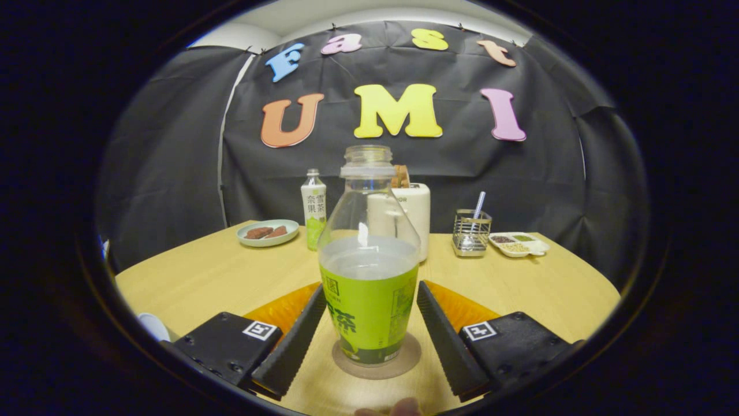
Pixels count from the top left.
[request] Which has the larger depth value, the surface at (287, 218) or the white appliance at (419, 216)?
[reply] the surface at (287, 218)
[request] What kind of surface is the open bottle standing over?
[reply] A light wooden table
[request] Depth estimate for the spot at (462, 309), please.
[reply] 0.095m
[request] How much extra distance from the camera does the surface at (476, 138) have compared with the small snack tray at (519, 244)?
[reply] 0.180m
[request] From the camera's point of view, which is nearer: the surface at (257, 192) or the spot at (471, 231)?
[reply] the spot at (471, 231)
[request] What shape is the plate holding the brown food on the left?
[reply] The plate is round.
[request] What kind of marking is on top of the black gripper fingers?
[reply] Each one has a square black-and-white marker tag on it.
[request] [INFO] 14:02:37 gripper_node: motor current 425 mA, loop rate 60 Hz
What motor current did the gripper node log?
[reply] 425 mA
